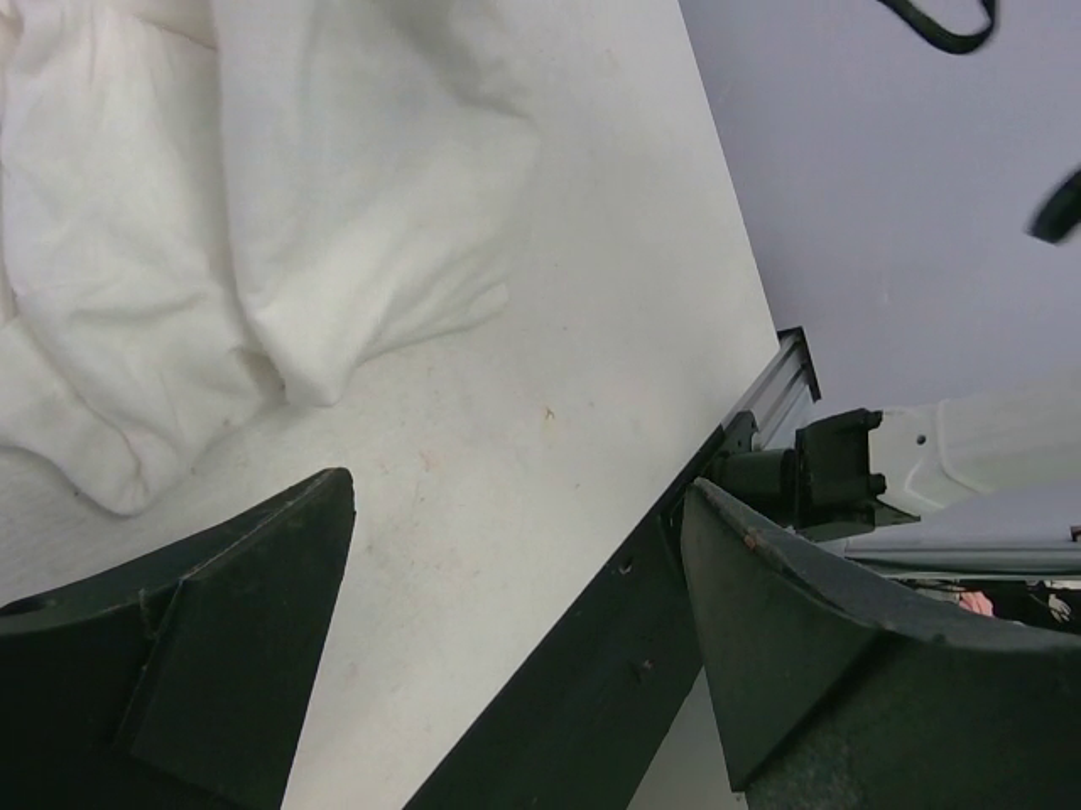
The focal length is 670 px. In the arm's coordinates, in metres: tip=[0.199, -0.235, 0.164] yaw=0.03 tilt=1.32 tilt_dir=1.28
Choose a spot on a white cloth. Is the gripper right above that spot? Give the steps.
White cloth: pixel (260, 194)
Going straight down, the gripper lands at: (214, 529)
Gap right in the picture ≈ -0.026 m (measured in the arm's xy plane; from this camera angle, the point appears right of the landing spot)
Gap up in the picture ≈ 0.101 m
Picture right, in the arm's axes = (cos(yaw), sin(yaw)) = (cos(0.03), sin(0.03)) = (1.000, 0.030)
Picture up, in the arm's axes = (-sin(yaw), cos(yaw)) = (-0.030, 1.000)
Move = gap right * picture right + gap up * picture up = -0.026 * (1.000, 0.030) + 0.101 * (-0.030, 1.000) = (-0.029, 0.100) m
New position = tip + move = (0.199, -0.235) + (-0.029, 0.100) = (0.170, -0.135) m
Distance to move = sqrt((-0.029)^2 + 0.100^2) = 0.104 m
Lined up (within 0.02 m)? 0.104 >= 0.02, so no
